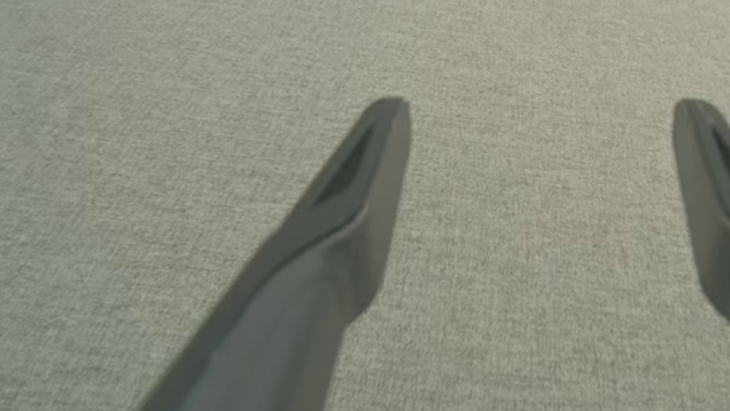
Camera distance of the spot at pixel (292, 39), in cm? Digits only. 30.8
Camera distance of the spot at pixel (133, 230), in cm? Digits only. 23.7
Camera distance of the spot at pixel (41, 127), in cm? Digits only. 27.1
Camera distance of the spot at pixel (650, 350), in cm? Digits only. 19.9
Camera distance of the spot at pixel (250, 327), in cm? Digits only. 7.4
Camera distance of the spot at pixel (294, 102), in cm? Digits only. 27.8
